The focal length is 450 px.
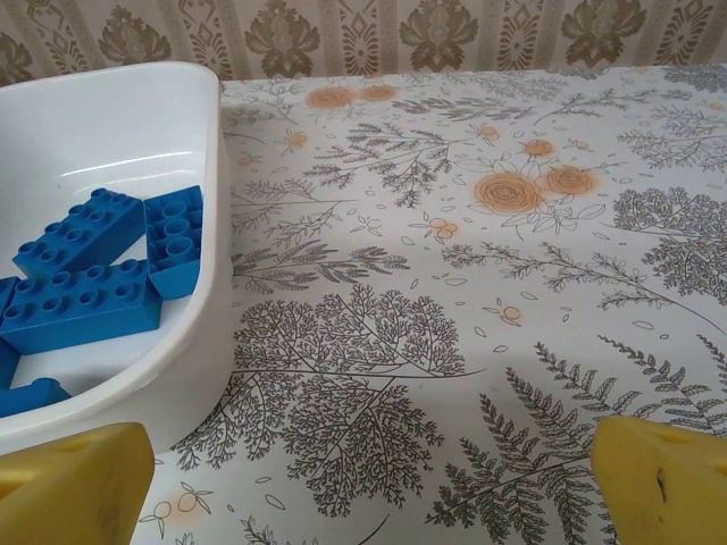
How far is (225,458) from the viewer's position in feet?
0.57

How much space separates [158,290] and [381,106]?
0.23 m

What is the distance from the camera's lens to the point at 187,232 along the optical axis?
0.23 metres

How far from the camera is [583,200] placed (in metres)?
0.26

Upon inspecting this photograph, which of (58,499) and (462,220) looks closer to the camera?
(58,499)

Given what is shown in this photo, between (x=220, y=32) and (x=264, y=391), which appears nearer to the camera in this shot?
(x=264, y=391)

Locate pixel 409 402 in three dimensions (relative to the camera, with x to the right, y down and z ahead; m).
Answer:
(0.018, 0.054, 0.185)

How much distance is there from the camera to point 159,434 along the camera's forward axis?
158 millimetres

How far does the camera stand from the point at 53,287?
0.683 feet

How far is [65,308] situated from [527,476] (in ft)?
0.69

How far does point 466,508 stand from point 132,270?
0.584 ft

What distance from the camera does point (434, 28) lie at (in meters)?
0.39

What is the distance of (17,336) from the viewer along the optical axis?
19.9cm

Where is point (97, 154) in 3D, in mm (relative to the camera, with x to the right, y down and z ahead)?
(-182, -79, 296)

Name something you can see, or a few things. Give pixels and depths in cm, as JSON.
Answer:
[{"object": "blue bricks", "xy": [85, 295], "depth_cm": 20.4}, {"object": "white bowl", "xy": [210, 342], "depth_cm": 15.6}]

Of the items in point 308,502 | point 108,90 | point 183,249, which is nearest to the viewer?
point 308,502

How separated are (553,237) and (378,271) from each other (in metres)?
0.10

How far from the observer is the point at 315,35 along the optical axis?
1.304ft
